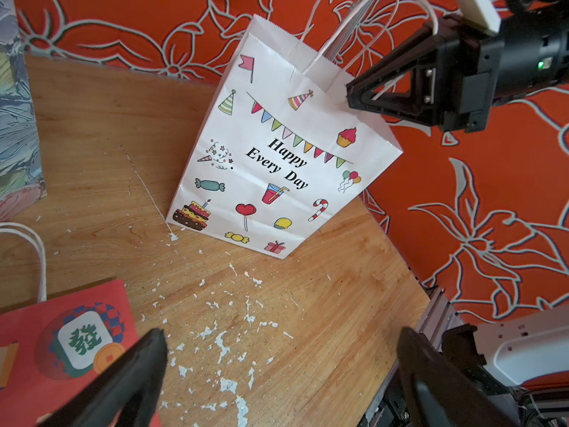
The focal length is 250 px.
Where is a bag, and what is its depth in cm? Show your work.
Position in the image: (287, 154)
Opposite edges: (206, 115), (373, 180)
Size in the image = √((373 − 206)² + (180 − 115)²) = 179 px
True size ≈ 21.3 cm
Depth = focal length × true size ÷ size in the image = 250 × 21.3 ÷ 179 = 29.7 cm
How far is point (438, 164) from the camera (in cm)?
65.8
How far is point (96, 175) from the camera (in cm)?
35.2
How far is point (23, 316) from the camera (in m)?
0.233
